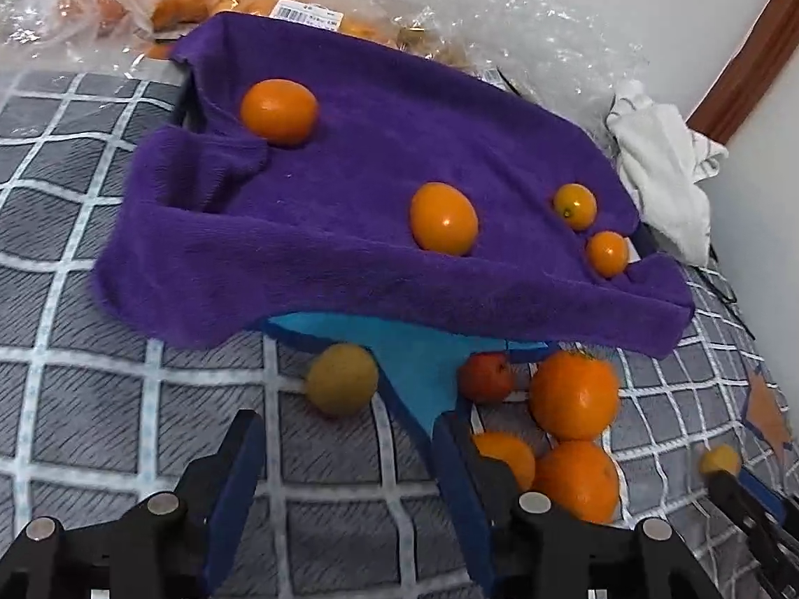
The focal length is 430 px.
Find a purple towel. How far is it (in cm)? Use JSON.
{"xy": [234, 231], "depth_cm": 13.3}
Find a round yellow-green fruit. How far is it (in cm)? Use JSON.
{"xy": [343, 376], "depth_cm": 14.2}
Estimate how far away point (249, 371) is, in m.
0.145
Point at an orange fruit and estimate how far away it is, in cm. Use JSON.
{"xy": [576, 474], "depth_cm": 14.2}
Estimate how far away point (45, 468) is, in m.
0.102
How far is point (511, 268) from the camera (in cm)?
17.2
